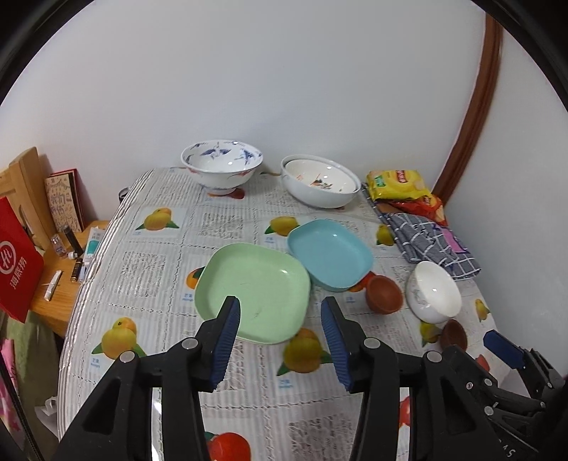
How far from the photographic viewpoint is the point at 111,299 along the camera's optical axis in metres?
0.24

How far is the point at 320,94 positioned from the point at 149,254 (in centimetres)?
52.0

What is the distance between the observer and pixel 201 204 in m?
0.43

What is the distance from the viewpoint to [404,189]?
0.52m

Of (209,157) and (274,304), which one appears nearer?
(274,304)

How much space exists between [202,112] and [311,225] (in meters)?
0.38

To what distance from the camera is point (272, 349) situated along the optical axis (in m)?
0.26

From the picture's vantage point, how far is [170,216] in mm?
383

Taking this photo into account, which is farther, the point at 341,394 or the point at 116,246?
the point at 116,246

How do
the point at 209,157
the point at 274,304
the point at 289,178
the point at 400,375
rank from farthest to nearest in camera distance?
the point at 209,157
the point at 289,178
the point at 274,304
the point at 400,375

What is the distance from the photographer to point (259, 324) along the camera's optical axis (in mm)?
272

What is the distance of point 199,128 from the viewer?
46.5 centimetres

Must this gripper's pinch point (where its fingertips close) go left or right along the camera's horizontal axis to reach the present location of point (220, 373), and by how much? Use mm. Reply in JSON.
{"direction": "left", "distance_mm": 23}

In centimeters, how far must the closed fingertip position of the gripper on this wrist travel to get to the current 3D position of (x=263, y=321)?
16.1

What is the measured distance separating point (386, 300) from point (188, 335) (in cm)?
30.8

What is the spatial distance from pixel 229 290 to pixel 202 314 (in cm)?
5.9

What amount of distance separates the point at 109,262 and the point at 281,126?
491 mm

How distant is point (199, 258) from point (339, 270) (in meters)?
0.23

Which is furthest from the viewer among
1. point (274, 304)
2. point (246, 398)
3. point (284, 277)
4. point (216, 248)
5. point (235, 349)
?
point (216, 248)

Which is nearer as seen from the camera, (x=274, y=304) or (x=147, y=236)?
(x=274, y=304)

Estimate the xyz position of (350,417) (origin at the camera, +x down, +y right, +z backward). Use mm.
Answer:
(213, 87, -201)

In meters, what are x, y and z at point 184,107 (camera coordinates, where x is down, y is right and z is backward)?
(-0.341, -0.236, -0.416)

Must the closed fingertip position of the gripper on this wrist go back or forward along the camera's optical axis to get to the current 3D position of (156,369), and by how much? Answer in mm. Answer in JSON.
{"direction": "back", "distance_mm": 67}

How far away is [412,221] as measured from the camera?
476 millimetres

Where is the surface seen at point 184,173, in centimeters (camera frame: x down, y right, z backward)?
(-18.8, -24.7, -50.0)

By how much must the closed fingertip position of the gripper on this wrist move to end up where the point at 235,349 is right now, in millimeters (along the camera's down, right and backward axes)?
(92, -55, -117)

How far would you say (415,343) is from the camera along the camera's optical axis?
289 millimetres
